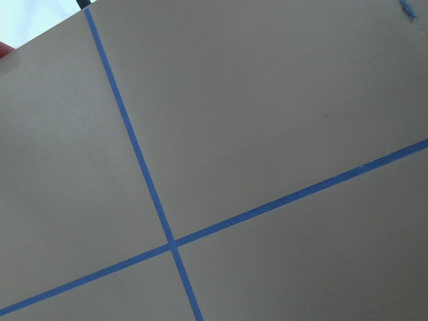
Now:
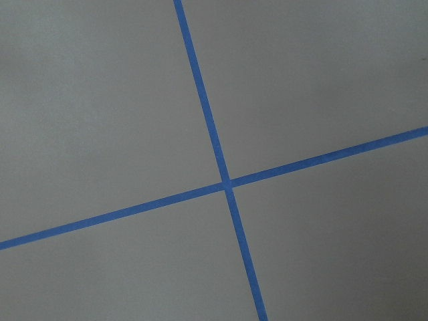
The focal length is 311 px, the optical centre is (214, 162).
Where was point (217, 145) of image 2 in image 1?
[160, 211]
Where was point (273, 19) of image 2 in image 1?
[194, 97]
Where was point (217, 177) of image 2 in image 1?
[163, 239]
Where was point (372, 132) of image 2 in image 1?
[289, 186]
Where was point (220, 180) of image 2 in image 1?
[166, 242]
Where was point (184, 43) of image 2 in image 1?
[125, 126]
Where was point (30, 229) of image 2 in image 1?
[19, 298]
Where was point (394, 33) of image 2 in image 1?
[297, 95]
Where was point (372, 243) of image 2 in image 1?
[301, 286]
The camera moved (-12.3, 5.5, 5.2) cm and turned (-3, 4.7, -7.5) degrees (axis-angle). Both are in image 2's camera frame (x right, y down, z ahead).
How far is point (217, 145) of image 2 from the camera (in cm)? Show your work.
In image 1: (160, 211)
Lens distortion: small
Without the rotation = (160, 211) rotated by (3, -4.7, 7.5) degrees = (129, 186)
Disparity in x = 129 - 217 = -88 px
Pixels from centre = 129 - 214 = -85 px
Depth = (focal length * move right - pixels from centre * move ahead) / disparity = (311 * (-12.3) - (-85) * 5.2) / (-88) = (-3825.3 - (-442)) / (-88) = -3383.3 / (-88) = 38.4 cm
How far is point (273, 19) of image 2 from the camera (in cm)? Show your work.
In image 1: (194, 97)
Lens distortion: small
Without the rotation = (194, 97) rotated by (3, -4.7, 7.5) degrees = (178, 75)
Disparity in x = 178 - 273 = -95 px
Pixels from centre = 178 - 214 = -36 px
Depth = (focal length * move right - pixels from centre * move ahead) / disparity = (311 * (-12.3) - (-36) * 5.2) / (-95) = (-3825.3 - (-187.2)) / (-95) = -3638.1 / (-95) = 38.3 cm
